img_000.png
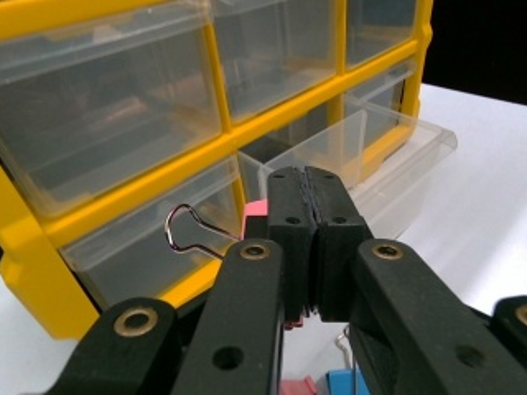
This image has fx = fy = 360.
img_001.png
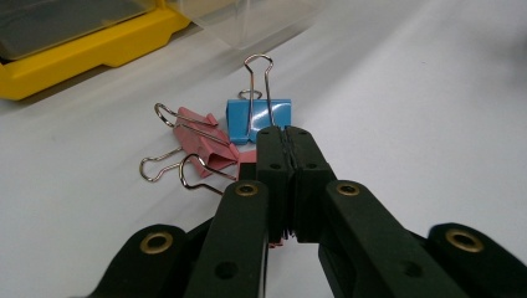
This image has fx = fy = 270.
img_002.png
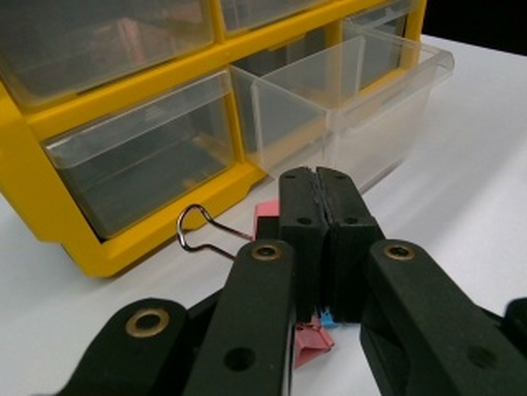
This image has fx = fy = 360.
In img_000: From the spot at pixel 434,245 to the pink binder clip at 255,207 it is 9.2in.
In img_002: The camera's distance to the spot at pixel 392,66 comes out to 10.8in.
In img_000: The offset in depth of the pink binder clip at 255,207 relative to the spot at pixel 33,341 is -5.7in.
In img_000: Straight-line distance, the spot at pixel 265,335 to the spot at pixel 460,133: 18.2in.
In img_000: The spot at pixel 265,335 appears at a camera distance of 2.2in.
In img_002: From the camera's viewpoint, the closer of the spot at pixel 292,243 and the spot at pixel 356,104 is the spot at pixel 292,243.
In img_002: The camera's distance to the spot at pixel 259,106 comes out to 9.4in.
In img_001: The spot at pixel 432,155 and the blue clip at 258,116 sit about 4.9in from each other.
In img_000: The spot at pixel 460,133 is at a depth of 17.1in.
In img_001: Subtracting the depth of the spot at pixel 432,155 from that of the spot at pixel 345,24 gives 4.2in.
